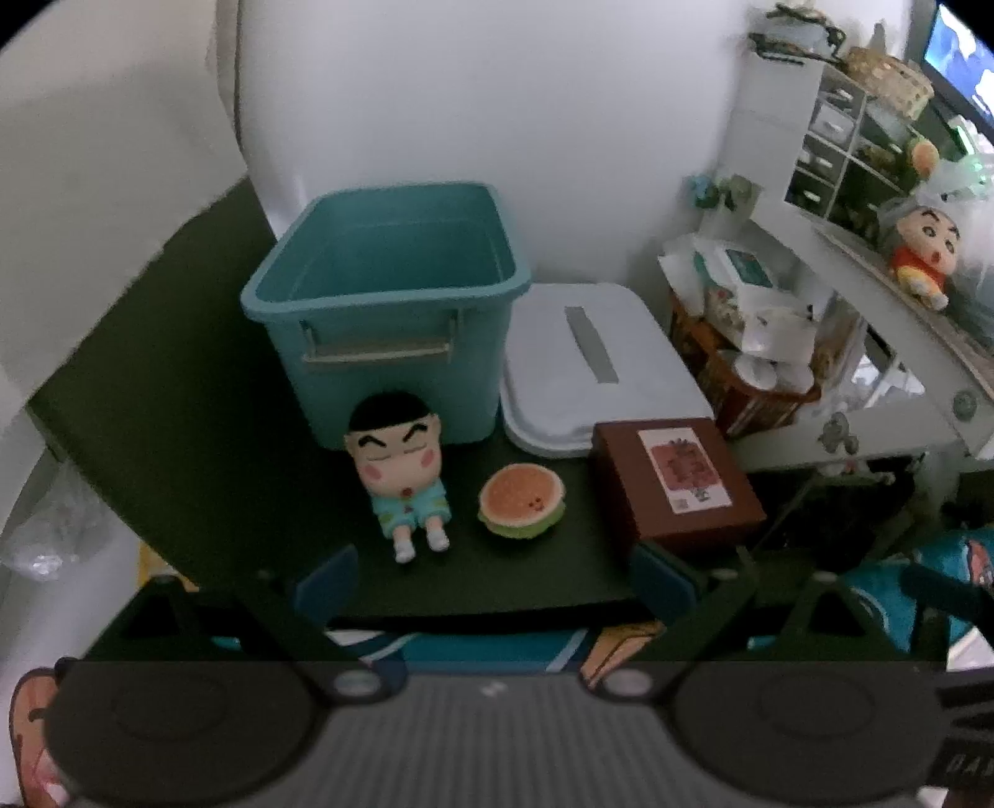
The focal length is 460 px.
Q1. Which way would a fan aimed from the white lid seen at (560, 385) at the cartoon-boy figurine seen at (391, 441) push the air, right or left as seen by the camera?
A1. Left.

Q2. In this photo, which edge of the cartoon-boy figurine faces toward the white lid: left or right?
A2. Right.

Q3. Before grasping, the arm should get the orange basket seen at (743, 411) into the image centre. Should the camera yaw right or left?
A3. Right.

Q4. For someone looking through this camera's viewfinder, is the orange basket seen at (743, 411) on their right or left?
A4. Right.

